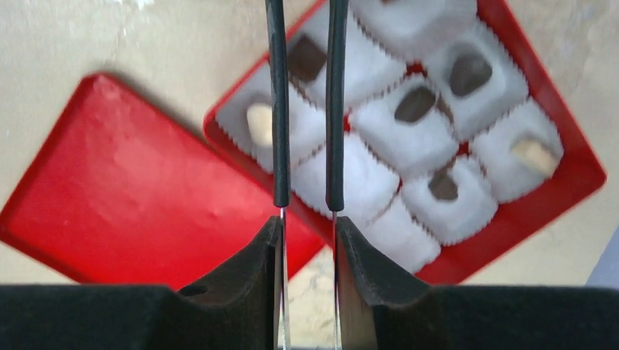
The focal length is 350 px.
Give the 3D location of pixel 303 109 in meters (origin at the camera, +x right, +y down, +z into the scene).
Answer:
(-0.005, -0.052, 0.281)

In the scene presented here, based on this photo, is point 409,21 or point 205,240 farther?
point 205,240

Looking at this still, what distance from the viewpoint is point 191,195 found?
1.046 ft

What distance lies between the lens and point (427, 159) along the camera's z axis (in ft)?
1.00

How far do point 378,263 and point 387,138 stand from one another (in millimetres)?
216

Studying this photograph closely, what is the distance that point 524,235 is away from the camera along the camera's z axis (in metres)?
0.29

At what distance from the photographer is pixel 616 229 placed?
36.8 cm

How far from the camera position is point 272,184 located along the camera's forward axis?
27.9 cm

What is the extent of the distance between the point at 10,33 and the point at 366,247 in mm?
316

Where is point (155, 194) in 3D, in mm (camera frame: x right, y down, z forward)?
(-138, 18, 317)

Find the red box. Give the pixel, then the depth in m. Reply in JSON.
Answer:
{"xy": [583, 177], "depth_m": 0.281}

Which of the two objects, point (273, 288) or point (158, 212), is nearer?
point (273, 288)

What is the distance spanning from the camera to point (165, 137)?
296 mm

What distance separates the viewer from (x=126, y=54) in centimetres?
27.5

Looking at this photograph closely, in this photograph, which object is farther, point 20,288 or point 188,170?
point 188,170

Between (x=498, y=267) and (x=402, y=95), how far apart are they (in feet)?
0.76

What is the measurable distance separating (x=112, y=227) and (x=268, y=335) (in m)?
0.30

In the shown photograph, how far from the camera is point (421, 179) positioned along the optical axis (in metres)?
0.31
